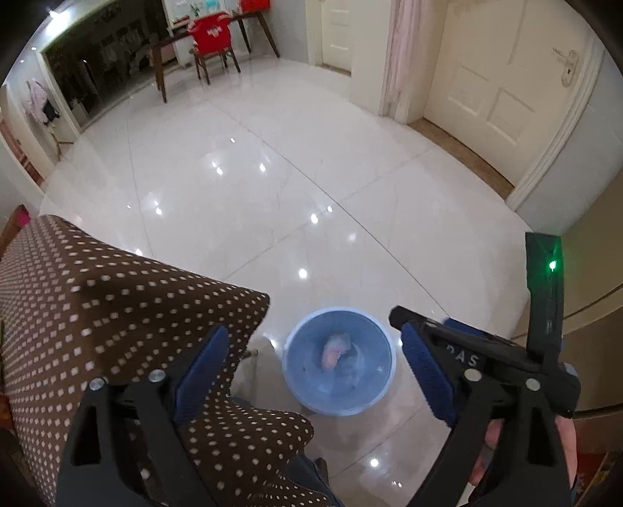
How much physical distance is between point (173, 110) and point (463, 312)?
2.536 meters

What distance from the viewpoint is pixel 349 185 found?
1.027m

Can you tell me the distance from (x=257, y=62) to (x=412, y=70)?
2048 millimetres

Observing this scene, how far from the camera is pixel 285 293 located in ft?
2.662

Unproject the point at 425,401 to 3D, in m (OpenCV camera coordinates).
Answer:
(0.361, 0.456, 0.628)

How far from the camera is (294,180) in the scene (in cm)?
105.0

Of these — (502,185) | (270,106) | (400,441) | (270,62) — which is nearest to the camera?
(400,441)

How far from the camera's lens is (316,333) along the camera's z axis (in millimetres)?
609

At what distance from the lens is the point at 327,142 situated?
117.7 centimetres

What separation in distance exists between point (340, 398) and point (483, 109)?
1.572m

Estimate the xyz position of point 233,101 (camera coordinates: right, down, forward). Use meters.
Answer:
(-0.628, -1.238, 1.500)

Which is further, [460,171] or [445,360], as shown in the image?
[460,171]

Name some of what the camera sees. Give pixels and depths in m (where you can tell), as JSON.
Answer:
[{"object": "blue bin", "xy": [339, 316], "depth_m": 0.547}, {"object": "white tiled floor", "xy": [273, 195], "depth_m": 1.012}, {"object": "brown dotted cloth", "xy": [97, 312]}]

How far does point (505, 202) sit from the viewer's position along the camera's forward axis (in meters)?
0.990

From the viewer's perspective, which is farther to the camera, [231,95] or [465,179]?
[231,95]

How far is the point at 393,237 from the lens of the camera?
0.899m

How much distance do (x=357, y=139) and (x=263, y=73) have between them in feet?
5.038

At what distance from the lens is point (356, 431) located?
601 millimetres
